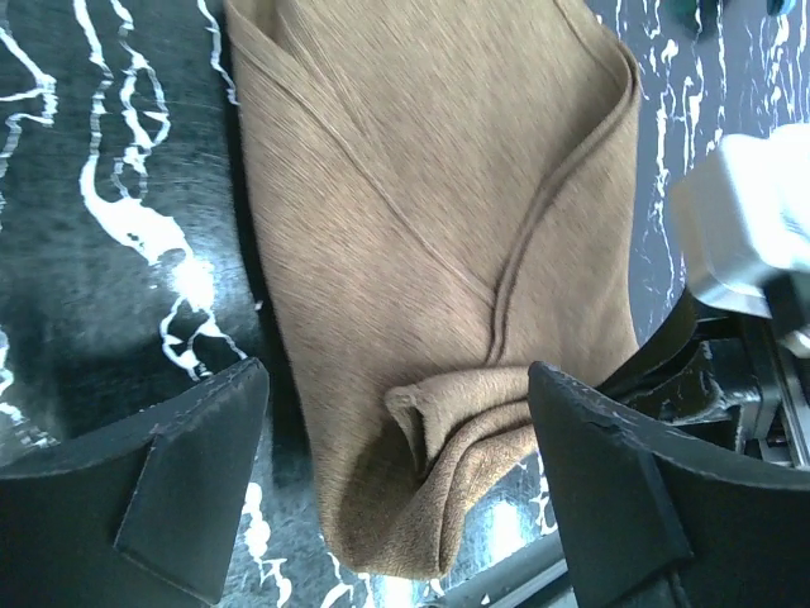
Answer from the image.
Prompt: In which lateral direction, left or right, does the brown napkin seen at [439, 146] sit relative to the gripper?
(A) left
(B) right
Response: (B)

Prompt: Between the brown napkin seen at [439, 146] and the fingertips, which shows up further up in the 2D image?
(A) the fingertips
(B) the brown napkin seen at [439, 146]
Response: (B)

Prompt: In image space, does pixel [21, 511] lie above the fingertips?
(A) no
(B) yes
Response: (A)

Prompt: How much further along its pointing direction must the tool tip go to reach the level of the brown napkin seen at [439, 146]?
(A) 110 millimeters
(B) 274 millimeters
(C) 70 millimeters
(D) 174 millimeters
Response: (A)

